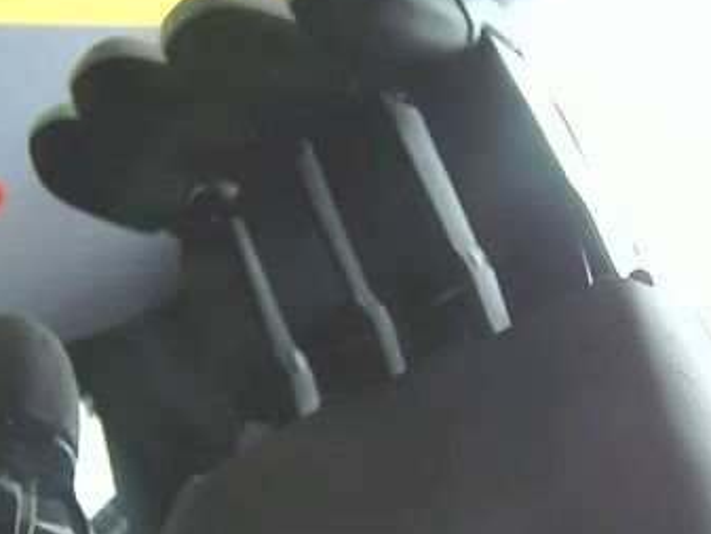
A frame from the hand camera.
Report the depth value at the spot at (x=701, y=250). Reply in plain English. The depth is 39.1 centimetres.
Tell me how far into the scene the spot at (x=577, y=24) sits, measured from the camera. Reply in plain English. Approximately 40.3 centimetres.
What's the depth of the spot at (x=701, y=3) in this frame? Reply in plain English. Roughly 35.1 centimetres.
distance from camera to the spot at (x=652, y=85)? Reply in plain English. Estimated at 38.3 centimetres.
